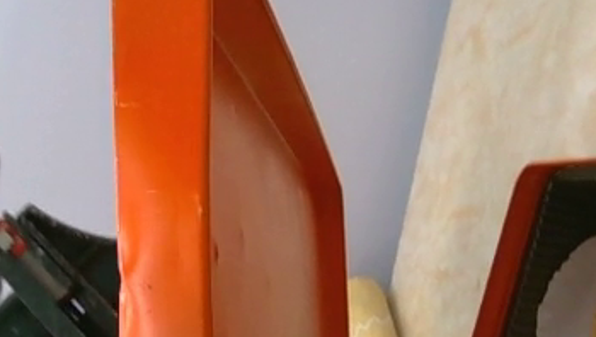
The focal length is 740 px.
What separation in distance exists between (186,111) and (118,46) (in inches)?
0.61

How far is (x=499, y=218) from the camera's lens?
0.556 metres

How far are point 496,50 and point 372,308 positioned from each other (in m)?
0.256

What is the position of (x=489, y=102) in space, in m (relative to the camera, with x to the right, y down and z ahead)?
(0.153, -0.051, 0.639)

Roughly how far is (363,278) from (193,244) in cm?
68.2

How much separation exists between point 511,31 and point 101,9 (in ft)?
1.379

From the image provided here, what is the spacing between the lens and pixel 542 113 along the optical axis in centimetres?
54.1

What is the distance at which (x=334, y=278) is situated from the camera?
335 millimetres

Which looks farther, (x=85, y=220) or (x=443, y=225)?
(x=85, y=220)

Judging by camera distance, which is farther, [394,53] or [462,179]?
[394,53]

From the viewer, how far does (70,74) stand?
2.572 ft

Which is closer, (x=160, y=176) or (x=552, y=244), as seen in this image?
(x=160, y=176)

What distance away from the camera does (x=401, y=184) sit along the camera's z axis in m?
0.833

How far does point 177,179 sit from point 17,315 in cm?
25.6

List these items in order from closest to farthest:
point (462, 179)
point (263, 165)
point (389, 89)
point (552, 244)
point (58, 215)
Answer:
point (263, 165)
point (552, 244)
point (462, 179)
point (58, 215)
point (389, 89)

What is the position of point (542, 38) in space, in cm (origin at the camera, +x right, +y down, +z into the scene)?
(17.2, -9.1, 57.3)

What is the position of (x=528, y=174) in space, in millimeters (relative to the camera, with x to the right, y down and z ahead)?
(116, 5, 400)

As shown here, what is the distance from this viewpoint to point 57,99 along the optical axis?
2.551ft

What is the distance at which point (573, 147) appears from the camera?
48.6cm

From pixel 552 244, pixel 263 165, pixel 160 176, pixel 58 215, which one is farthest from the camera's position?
pixel 58 215

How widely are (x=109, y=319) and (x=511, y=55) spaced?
416 millimetres

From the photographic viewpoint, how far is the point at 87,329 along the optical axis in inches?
12.88

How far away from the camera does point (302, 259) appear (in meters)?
0.288
